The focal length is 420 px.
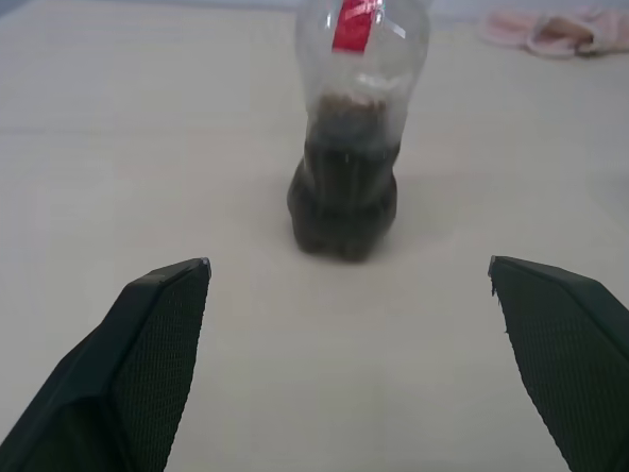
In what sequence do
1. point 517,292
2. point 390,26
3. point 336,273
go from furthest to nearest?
point 336,273 > point 390,26 > point 517,292

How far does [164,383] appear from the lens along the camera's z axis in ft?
0.236

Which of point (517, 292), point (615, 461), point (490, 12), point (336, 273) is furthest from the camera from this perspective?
point (490, 12)

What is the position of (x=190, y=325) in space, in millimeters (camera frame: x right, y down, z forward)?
(-26, 19, 87)

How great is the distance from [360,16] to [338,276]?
118mm

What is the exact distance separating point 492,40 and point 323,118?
1.638 feet

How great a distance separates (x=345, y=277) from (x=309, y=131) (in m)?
0.075

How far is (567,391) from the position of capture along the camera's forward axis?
72 mm

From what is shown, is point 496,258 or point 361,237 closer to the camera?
point 496,258

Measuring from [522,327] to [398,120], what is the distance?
120 millimetres

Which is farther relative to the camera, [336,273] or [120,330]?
[336,273]

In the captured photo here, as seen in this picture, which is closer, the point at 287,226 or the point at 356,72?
the point at 356,72

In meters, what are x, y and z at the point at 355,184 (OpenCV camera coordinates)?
(0.018, -0.023, 0.189)

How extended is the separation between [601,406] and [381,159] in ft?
0.452

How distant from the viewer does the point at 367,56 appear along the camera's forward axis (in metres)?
0.166

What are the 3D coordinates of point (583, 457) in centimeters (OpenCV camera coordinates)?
(4.5, 3.7, 6.8)

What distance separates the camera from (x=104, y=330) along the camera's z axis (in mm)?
66

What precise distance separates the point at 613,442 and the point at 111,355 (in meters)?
0.076

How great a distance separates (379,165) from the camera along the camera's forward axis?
188 millimetres

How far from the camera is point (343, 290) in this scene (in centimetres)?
20.6

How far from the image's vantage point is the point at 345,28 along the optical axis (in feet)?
0.533

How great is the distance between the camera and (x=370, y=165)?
7.30 inches

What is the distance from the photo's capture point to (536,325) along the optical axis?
0.083m
